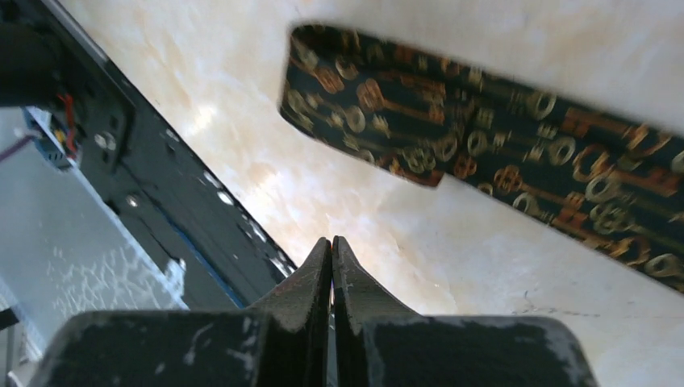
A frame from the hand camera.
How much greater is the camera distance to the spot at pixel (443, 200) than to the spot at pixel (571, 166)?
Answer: 1.4 inches.
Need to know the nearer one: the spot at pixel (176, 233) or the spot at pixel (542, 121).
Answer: The spot at pixel (542, 121).
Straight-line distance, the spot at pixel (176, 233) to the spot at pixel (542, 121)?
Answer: 9.8 inches.
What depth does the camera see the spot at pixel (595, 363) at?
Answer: 5.8 inches.
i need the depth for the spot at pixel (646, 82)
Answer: 4.5 inches.
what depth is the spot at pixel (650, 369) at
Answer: 5.4 inches.
